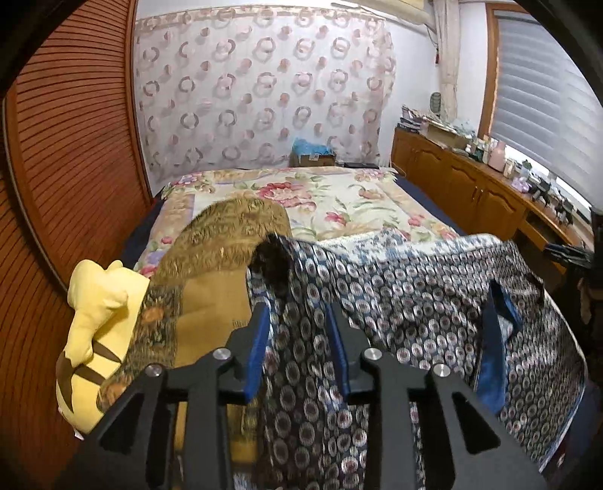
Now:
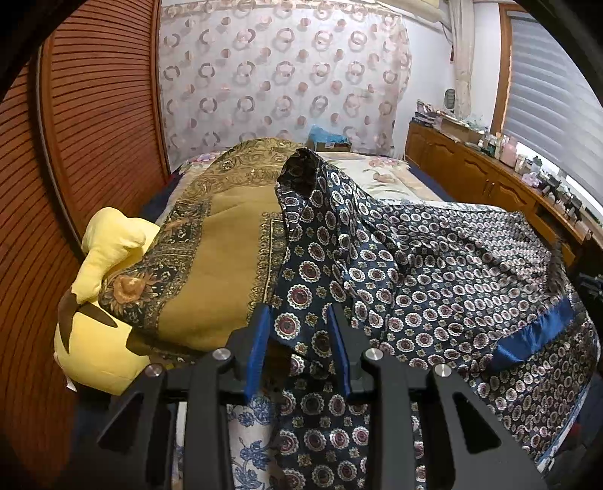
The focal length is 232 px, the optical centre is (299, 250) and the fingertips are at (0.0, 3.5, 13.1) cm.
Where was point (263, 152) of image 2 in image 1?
[233, 219]
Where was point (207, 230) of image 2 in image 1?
[181, 336]
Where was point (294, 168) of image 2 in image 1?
[265, 252]
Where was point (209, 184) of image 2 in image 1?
[179, 262]
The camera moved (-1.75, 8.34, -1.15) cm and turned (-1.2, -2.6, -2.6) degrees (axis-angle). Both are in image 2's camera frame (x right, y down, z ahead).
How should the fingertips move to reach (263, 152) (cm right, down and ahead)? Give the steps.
Match in image 1: (233, 219)
Lens distortion: too large to triangulate
Depth by eye ≈ 28.3 cm
Right of the camera ≈ -4.7 cm
Down from the camera ≈ -12.9 cm
Offset = (right, down, depth) - fingertips = (-4.7, -12.9, 28.3) - (0.0, 3.5, 13.1) = (-4.7, -16.4, 15.2) cm
Between the fingers? no
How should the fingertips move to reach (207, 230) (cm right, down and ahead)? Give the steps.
Match in image 1: (181, 336)
Lens distortion: too large to triangulate
Depth by eye ≈ 19.1 cm
Right of the camera ≈ -8.0 cm
Down from the camera ≈ -1.8 cm
Offset = (right, down, depth) - fingertips = (-8.0, -1.8, 19.1) - (0.0, 3.5, 13.1) = (-8.0, -5.3, 6.0) cm
Between the fingers? no
